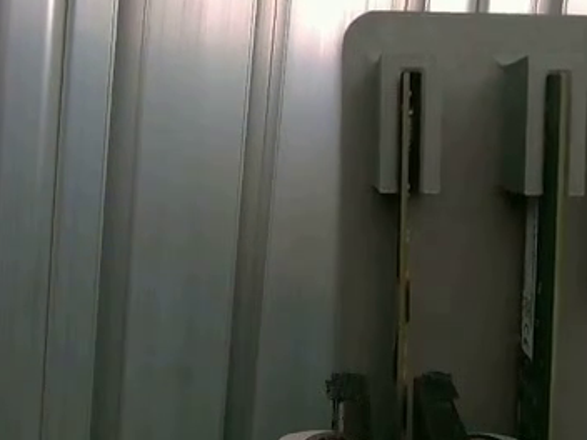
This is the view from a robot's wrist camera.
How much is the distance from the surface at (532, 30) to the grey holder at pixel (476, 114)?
about 0.029m
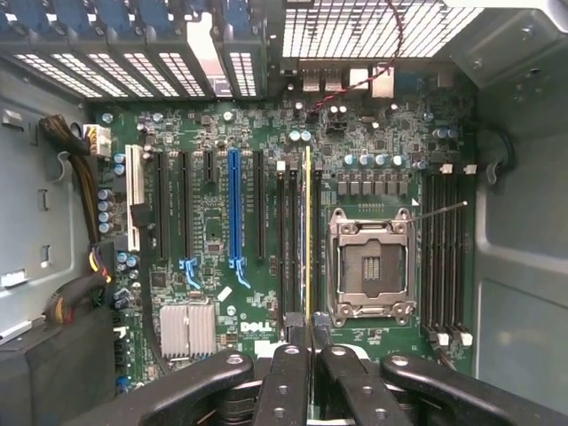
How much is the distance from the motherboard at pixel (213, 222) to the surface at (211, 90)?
about 0.107m
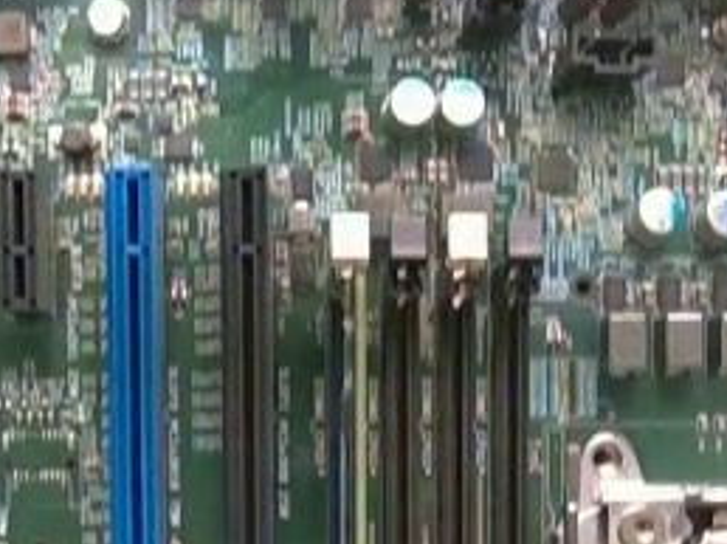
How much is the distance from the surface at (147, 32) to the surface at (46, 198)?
about 0.037m
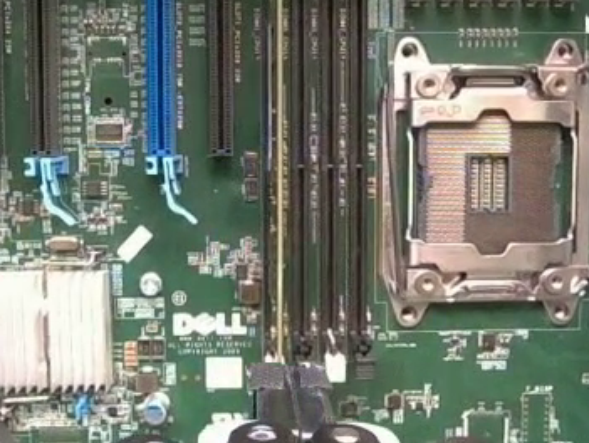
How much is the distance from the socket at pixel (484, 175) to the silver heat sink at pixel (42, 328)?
about 0.165m
